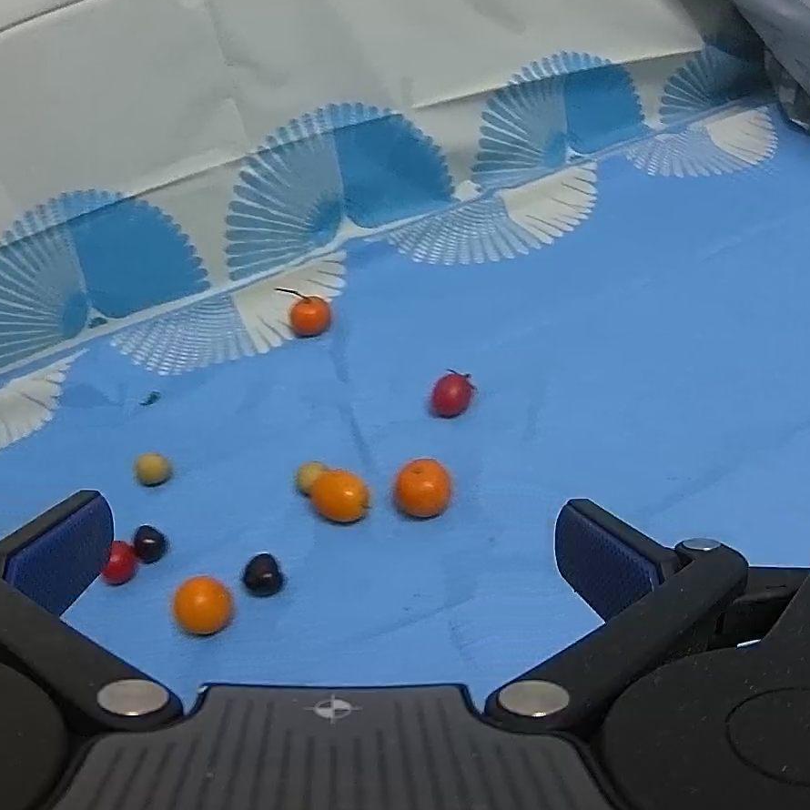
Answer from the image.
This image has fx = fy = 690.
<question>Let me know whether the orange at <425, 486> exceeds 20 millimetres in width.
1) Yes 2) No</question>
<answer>1)</answer>
